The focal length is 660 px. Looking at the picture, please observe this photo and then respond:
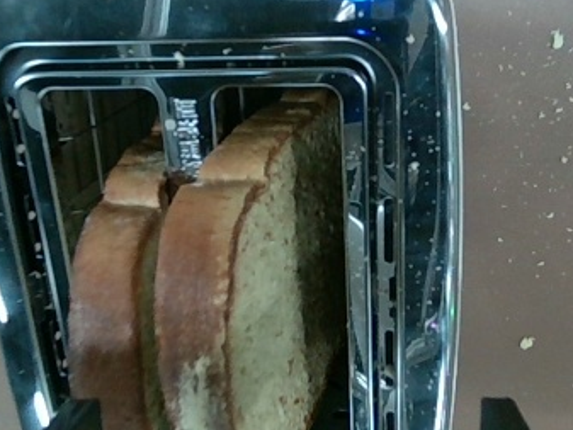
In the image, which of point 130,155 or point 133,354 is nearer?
point 133,354

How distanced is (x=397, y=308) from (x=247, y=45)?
9.0 cm

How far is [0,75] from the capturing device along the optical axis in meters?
0.193

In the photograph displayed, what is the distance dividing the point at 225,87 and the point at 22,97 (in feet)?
0.198

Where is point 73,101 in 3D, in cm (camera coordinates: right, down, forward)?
(-6.5, -3.5, 20.5)

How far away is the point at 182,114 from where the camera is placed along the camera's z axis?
0.615ft

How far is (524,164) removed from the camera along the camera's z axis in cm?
36.0

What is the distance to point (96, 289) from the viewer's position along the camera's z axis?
0.169 m

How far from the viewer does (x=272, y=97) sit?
0.684 feet

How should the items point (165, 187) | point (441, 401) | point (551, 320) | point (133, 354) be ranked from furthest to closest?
point (551, 320)
point (441, 401)
point (165, 187)
point (133, 354)

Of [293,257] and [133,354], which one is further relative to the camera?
[293,257]

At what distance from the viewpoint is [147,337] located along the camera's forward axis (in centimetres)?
17.1

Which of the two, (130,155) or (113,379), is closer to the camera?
(113,379)

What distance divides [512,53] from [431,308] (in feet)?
0.636

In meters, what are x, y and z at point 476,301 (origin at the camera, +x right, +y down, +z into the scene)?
(0.116, 0.053, 0.398)

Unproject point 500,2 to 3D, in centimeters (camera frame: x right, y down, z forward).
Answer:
(11.1, -11.0, 32.8)

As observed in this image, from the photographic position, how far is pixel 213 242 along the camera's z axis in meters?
0.159

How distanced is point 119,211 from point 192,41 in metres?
0.050

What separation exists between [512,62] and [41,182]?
247 millimetres

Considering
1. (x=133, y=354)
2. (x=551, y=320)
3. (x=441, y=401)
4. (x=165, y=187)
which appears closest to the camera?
(x=133, y=354)

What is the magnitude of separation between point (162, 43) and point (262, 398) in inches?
4.00

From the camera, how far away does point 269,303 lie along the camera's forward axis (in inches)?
7.36

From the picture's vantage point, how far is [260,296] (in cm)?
18.1
